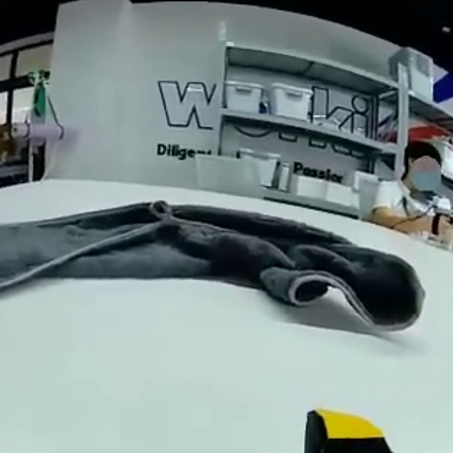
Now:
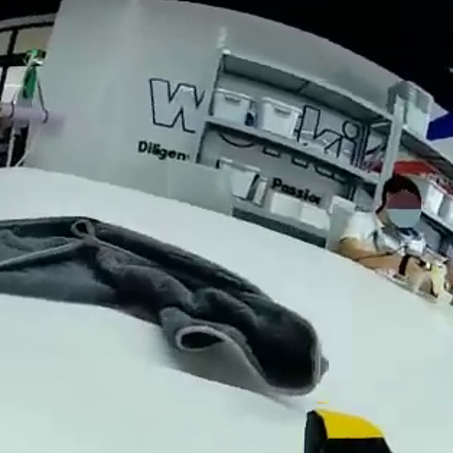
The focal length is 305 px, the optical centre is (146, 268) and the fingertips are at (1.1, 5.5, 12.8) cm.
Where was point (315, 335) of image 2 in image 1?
[410, 267]
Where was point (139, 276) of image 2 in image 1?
[232, 242]
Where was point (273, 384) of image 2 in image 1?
[378, 322]
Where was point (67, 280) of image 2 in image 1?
[155, 259]
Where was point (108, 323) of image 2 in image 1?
[207, 293]
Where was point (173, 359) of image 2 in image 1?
[282, 314]
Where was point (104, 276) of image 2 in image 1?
[193, 249]
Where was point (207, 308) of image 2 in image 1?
[306, 262]
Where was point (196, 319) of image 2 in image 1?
[304, 270]
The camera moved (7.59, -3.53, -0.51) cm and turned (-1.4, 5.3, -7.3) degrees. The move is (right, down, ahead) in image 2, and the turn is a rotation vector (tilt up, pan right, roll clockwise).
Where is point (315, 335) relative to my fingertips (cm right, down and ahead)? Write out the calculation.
Match in image 1: (410, 267)
Lens distortion: too large to triangulate
Estimated depth ≈ 23.3 cm
Right of the camera ≈ 14.8 cm
Down from the camera ≈ 5.9 cm
Offset = (right, down, depth) - fingertips = (14.8, 5.9, 23.3) - (1.1, 5.5, 12.8) = (13.7, 0.4, 10.5) cm
Would the fingertips close on that exact spot? no
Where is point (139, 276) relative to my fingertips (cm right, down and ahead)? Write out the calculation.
Match in image 1: (232, 242)
Lens distortion: small
With the camera's turn undone = (232, 242) rotated by (1.4, -5.3, 7.3) degrees = (205, 244)
Shift in x = 205 - 139 = 66 px
Pixels from centre = 205 - 146 = 59 px
Depth = (focal length · move right - pixels from centre · move ahead) / shift = (305 · 7.59 - 59 · (-0.51)) / 66 = (2314.95 - (-30.09)) / 66 = 2345.04 / 66 = 35.5 cm
Right of the camera = (x - centre x) · depth / focal length = (139 - 146) · 35.5 / 305 = -0.8 cm
Down from the camera = (y - centre y) · depth / focal length = (276 - 268) · 35.5 / 305 = 0.9 cm
Offset = (right, down, depth) - fingertips = (-0.8, 0.9, 35.5) - (1.1, 5.5, 12.8) = (-1.9, -4.6, 22.7) cm
Would the fingertips close on that exact spot? no
